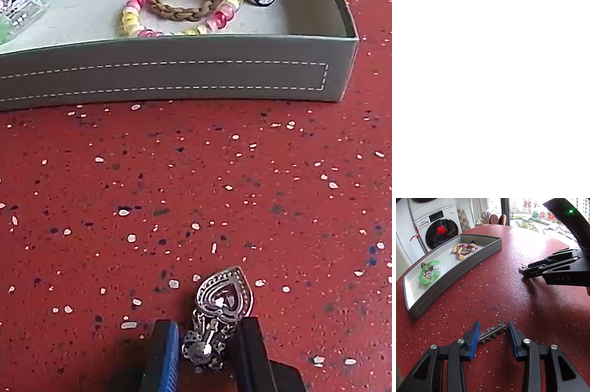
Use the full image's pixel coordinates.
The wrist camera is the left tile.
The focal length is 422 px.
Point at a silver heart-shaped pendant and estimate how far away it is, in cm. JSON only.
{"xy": [218, 315], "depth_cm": 13.0}
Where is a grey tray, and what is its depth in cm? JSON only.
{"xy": [92, 90], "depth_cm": 17.9}
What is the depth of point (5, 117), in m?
0.188
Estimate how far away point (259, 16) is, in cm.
22.0
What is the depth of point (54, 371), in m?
0.125
